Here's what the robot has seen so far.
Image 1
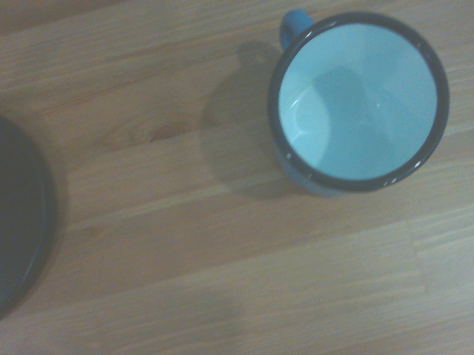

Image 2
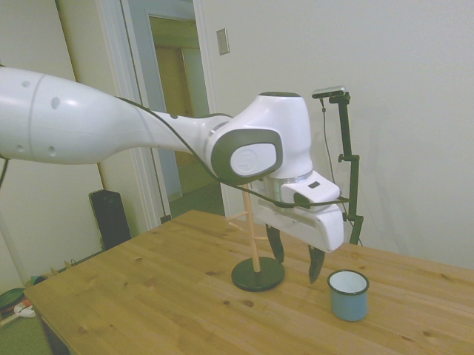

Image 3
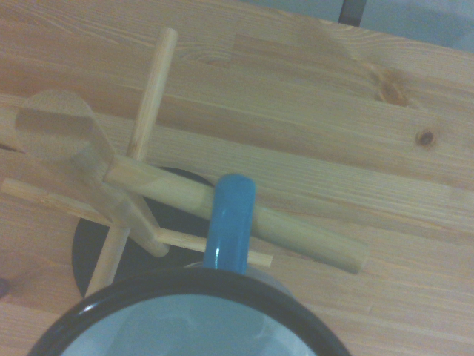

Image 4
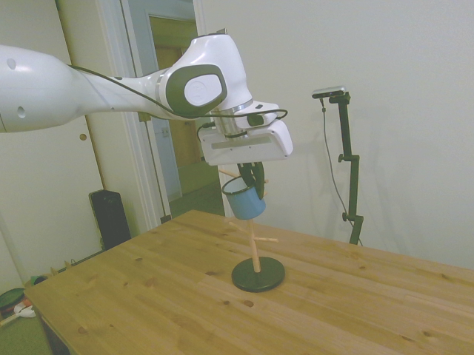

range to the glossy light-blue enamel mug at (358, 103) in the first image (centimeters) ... 29.5
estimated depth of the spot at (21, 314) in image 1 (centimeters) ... 30.5
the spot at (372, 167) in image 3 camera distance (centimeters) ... 46.7
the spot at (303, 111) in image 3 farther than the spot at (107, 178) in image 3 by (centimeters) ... 33.3
